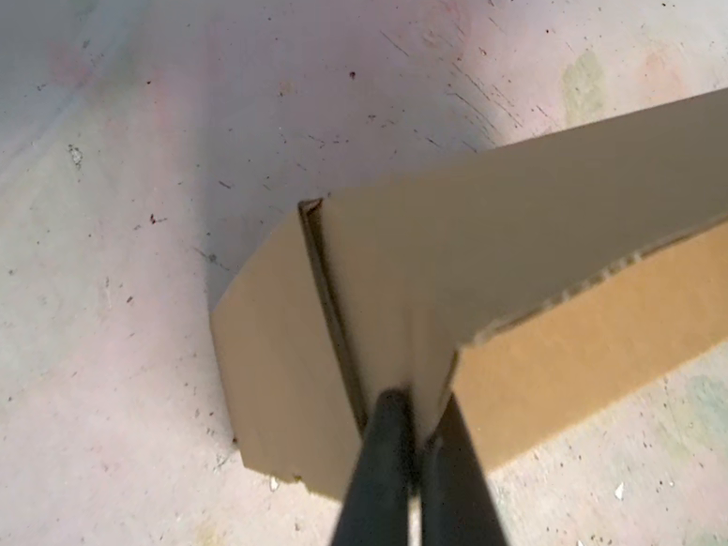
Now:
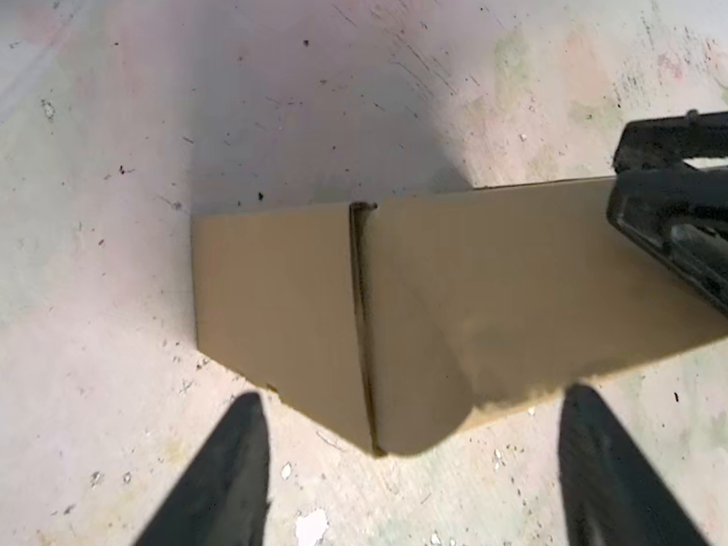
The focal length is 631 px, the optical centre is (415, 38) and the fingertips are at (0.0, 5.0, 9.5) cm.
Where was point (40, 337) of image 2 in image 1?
[62, 406]
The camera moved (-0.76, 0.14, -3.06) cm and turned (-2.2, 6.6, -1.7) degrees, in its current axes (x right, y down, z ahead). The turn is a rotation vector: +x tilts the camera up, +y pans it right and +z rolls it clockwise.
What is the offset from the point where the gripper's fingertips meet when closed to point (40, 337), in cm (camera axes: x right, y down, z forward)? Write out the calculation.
In image 1: (62, 406)
Lens distortion: small
With the camera's turn undone = (62, 406) rotated by (2.2, -6.6, 1.7) degrees = (-43, 388)
Parallax in x = -43 - 40 = -83 px
Pixels from centre = -43 - 415 = -458 px
Depth = (focal length · move right - pixels from centre · move ahead) / parallax = (631 · (-0.76) - (-458) · (-3.06)) / (-83) = (-479.56 - 1401.48) / (-83) = -1881.04 / (-83) = 22.7 cm
Right of the camera ≈ -13.4 cm
Down from the camera ≈ 10.0 cm
Offset = (right, down, depth) - fingertips = (-13.4, 10.0, 22.7) - (0.0, 5.0, 9.5) = (-13.4, 5.0, 13.2) cm
Is that point where the fingertips would close? no
